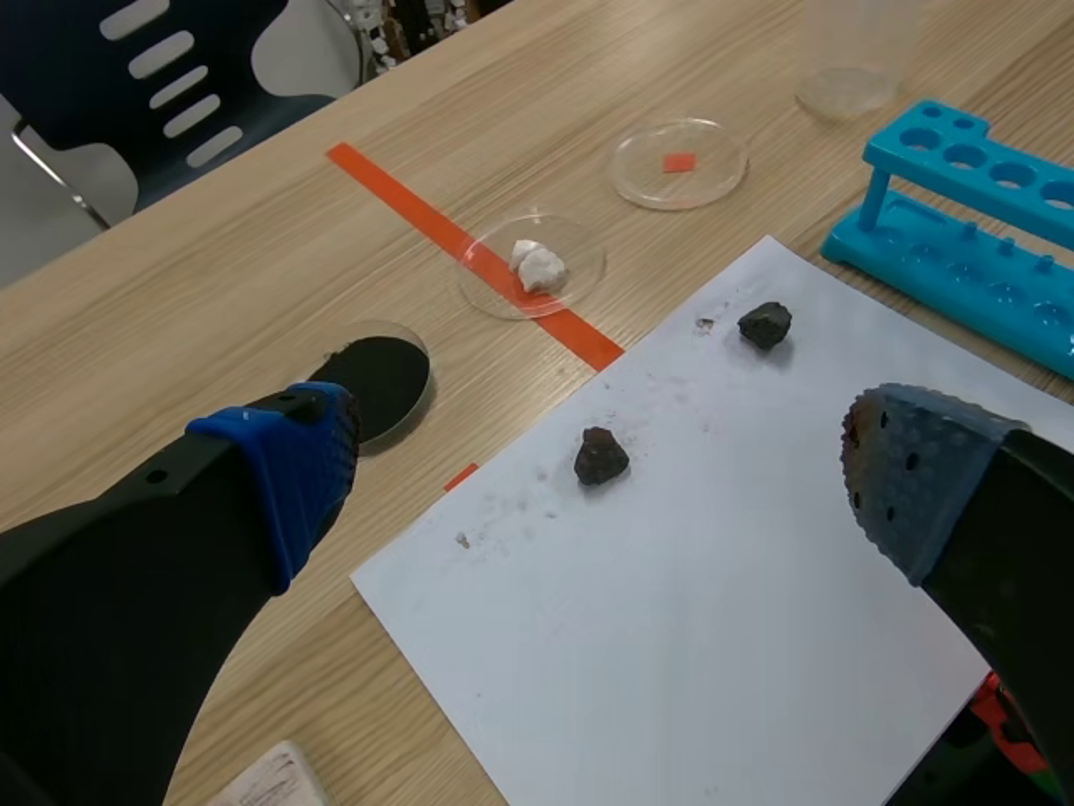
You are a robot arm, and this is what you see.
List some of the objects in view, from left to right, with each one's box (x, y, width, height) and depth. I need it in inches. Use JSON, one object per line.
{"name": "black chair", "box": [0, 0, 332, 212], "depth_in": 40.9}
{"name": "clear petri dish", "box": [309, 321, 126, 137], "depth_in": 14.9}
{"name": "white paper sheet", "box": [352, 238, 722, 568], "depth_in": 11.2}
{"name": "clear petri dish", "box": [458, 208, 148, 113], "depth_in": 16.2}
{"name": "white eraser", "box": [508, 240, 36, 32], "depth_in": 16.0}
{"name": "white eraser", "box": [519, 247, 48, 45], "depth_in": 15.5}
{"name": "dark rock", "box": [574, 427, 55, 58], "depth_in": 12.2}
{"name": "clear petri dish", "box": [611, 118, 137, 92], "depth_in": 17.5}
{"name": "dark rock", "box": [738, 302, 54, 49], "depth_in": 13.3}
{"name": "clear plastic cup", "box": [795, 0, 128, 118], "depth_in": 16.9}
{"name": "blue test tube rack", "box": [821, 101, 253, 278], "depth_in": 12.8}

